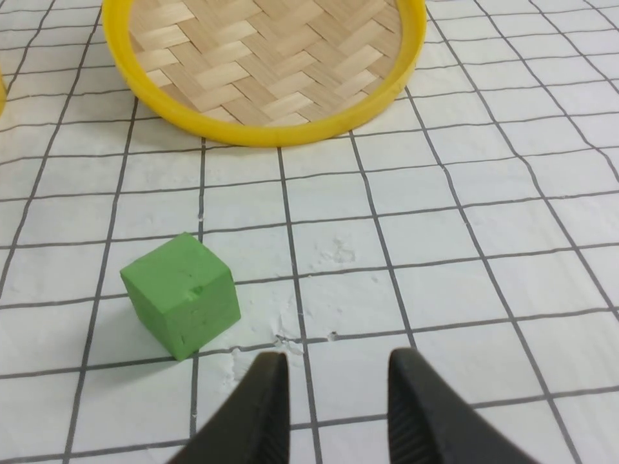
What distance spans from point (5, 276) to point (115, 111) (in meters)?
0.157

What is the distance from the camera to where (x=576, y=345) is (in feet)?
0.835

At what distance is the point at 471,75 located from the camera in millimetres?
432

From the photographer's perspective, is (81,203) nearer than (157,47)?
Yes

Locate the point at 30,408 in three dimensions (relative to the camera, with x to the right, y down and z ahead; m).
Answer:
(-0.114, 0.073, 0.240)

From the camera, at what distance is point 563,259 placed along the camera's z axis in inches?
11.54

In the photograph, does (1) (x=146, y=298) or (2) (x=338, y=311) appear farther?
(2) (x=338, y=311)

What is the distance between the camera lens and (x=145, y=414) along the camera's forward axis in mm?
237

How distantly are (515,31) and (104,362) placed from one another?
408mm

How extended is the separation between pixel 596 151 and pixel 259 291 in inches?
8.94

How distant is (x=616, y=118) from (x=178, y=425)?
0.331 metres

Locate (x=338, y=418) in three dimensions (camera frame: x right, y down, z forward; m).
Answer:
(0.011, 0.075, 0.233)

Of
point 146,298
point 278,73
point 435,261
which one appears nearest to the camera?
point 146,298

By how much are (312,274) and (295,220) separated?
41 mm

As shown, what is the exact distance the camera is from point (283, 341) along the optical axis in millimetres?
261

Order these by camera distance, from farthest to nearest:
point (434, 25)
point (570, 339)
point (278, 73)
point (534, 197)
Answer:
point (434, 25) > point (278, 73) > point (534, 197) > point (570, 339)

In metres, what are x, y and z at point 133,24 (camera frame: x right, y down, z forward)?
(-0.126, -0.149, 0.424)

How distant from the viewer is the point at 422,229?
0.312 m

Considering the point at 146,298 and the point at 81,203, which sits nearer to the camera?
the point at 146,298

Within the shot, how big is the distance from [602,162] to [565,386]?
0.167m

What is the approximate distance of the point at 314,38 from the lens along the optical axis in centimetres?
43.4

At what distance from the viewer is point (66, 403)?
24.2 cm

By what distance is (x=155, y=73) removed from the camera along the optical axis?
0.408 metres
